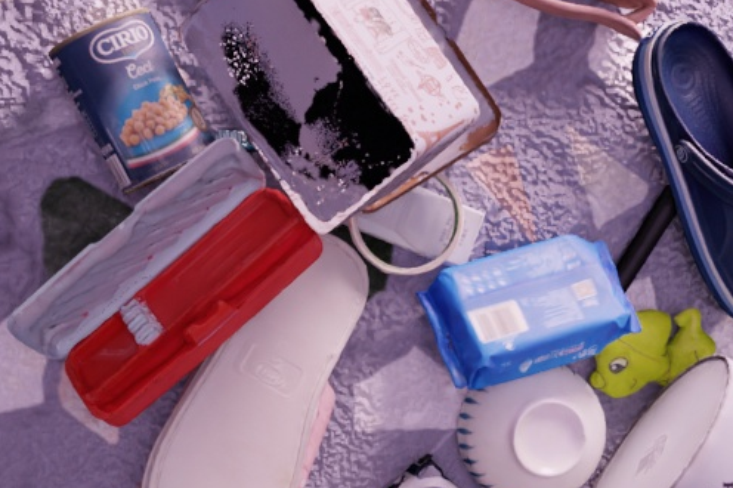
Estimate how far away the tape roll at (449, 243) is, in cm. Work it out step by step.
Edges: (356, 252), (461, 196)
Real span ~ 8.9 cm
Span in the image = sqrt((461 - 356)**2 + (252 - 196)**2) = 119 px
Focal length ~ 1360 px
Depth = focal length * real span / span in the image = 1360 * 8.9 / 119 = 101.7 cm
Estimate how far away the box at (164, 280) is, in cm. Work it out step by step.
Edges: (65, 374), (281, 191)
Real span ~ 19.6 cm
Span in the image = sqrt((281 - 65)**2 + (374 - 191)**2) = 283 px
Depth = focal length * real span / span in the image = 1360 * 19.6 / 283 = 94.2 cm
